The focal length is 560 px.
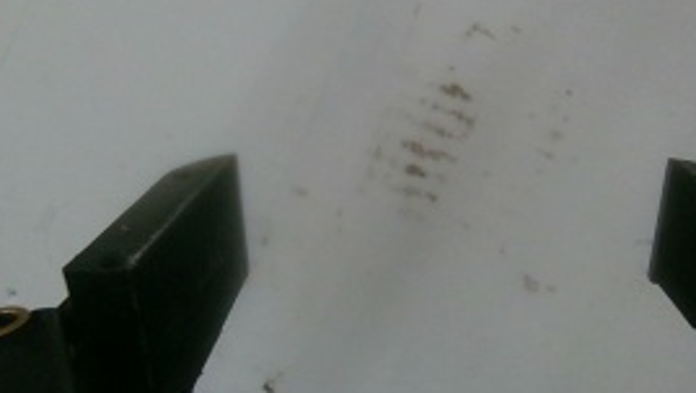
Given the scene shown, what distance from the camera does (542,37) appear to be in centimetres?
27.3

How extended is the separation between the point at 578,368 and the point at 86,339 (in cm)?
25.3

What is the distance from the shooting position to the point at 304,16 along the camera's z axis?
0.298 meters

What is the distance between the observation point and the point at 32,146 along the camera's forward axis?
1.075 ft

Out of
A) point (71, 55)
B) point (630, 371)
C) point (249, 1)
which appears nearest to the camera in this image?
point (630, 371)

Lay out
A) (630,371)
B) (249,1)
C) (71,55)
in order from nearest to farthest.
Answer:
1. (630,371)
2. (249,1)
3. (71,55)

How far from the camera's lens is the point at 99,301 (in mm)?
71

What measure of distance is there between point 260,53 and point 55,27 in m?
0.122

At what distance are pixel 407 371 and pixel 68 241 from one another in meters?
0.197

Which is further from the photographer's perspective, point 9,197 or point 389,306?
point 9,197

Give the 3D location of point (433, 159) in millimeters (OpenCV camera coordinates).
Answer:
(44, -19, 284)

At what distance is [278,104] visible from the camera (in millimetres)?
300

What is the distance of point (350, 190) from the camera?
0.957ft

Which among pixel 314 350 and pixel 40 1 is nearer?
pixel 314 350

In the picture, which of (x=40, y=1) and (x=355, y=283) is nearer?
(x=355, y=283)

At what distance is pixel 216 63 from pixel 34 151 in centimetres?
11.5

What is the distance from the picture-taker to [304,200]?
0.973 feet

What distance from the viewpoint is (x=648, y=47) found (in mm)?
263

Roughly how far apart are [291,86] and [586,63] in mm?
152

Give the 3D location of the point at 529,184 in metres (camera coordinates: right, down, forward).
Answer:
(0.091, -0.006, 0.274)

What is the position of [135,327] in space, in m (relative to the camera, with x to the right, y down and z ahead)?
(-0.026, 0.016, 0.072)

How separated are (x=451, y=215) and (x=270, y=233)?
0.095 m

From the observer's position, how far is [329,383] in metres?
0.293
